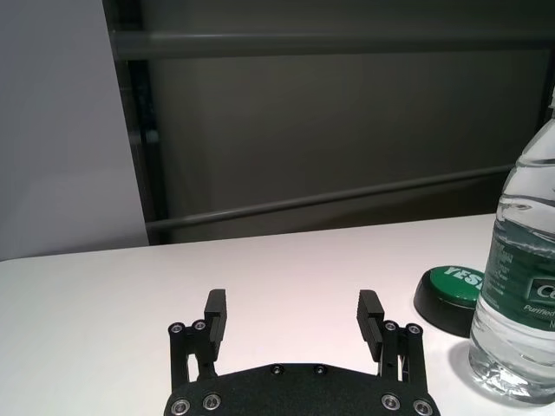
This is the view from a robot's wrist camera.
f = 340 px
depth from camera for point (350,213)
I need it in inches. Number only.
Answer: 42
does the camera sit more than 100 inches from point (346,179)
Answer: No.
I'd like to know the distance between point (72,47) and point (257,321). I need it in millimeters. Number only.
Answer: 402
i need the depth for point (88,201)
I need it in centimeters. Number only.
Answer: 49
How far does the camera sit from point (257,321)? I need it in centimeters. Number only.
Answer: 33
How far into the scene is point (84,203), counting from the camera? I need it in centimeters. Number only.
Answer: 49
